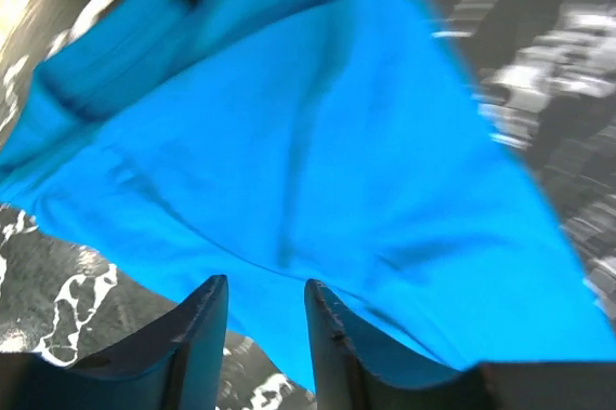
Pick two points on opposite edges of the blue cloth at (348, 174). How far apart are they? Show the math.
Physical size ≈ 21.4 cm
Edge pixels: (252, 337), (431, 36)
Size in the image = √((431 - 252)² + (337 - 36)²) = 350 px
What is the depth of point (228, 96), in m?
0.212
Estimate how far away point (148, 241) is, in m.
0.237
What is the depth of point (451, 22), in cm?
23.1
